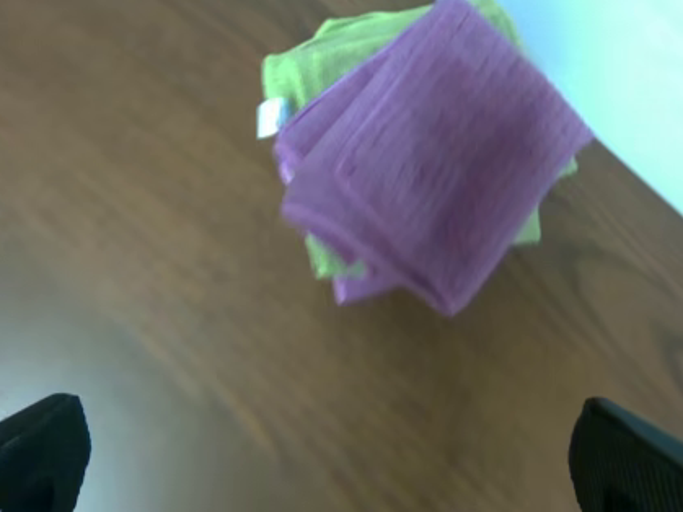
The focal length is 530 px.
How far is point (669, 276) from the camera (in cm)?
43.8
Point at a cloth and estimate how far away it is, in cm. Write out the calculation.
Position in the image: (427, 150)
Edge pixels: (342, 78), (514, 237)
Size in the image = √((514 − 342)² + (237 − 78)²) = 234 px
Real size ≈ 12.8 cm
Distance from the camera = focal length × real size ÷ size in the image = 530 × 12.8 ÷ 234 = 29.0 cm
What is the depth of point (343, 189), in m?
0.260
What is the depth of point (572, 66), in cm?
44.0
